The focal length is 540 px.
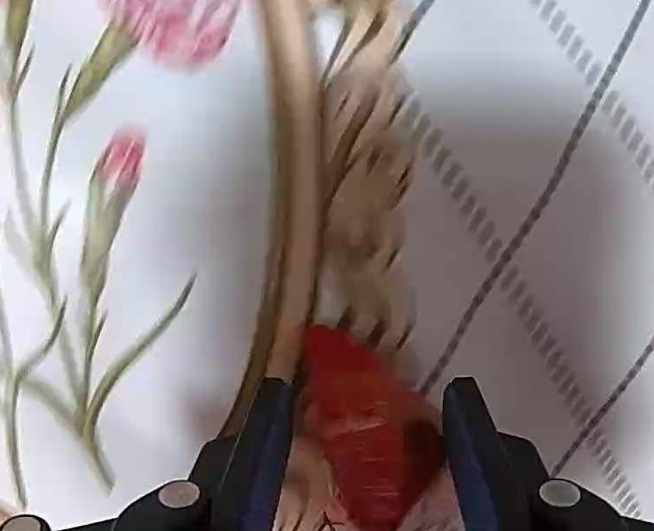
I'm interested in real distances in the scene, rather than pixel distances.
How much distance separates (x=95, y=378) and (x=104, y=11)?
98 mm

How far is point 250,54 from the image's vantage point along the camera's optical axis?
0.132m

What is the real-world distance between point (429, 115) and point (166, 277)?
8.0 centimetres

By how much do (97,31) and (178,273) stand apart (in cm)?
7.0

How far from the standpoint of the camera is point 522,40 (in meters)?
0.138

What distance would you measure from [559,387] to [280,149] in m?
0.102

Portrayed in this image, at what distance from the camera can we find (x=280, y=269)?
13.6cm

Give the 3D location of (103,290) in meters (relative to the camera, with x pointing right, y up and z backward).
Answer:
(-0.057, -0.007, -0.130)

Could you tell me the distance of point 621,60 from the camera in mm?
141

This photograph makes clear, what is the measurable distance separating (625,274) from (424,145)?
7.3cm

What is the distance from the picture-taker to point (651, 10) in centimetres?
14.2

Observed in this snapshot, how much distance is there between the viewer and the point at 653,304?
145mm

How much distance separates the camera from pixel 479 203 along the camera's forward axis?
13.8 centimetres

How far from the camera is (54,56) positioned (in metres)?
0.125

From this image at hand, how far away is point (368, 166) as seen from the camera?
135 mm

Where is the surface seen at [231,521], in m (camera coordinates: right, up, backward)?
(-0.014, -0.037, -0.070)

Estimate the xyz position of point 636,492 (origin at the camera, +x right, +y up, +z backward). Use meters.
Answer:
(0.101, -0.078, -0.147)

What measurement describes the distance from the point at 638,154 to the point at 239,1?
0.125 m
